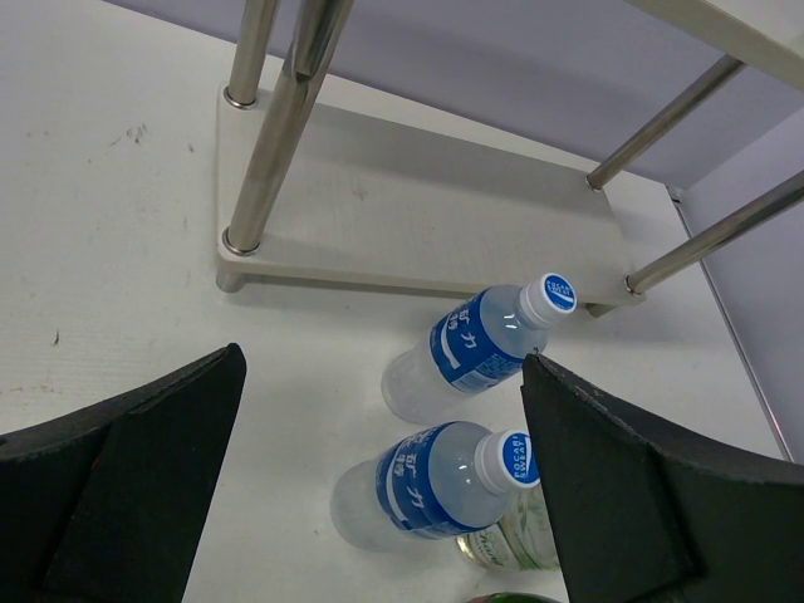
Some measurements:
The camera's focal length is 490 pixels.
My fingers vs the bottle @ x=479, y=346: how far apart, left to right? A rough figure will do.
Right by 0.06 meters.
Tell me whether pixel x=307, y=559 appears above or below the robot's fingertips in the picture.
Below.
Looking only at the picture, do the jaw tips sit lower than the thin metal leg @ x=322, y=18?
Yes.
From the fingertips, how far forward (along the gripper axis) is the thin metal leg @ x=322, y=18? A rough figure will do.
0.17 meters.
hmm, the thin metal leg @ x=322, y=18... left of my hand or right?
Left.
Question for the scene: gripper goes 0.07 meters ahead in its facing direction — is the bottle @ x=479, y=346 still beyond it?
Yes.
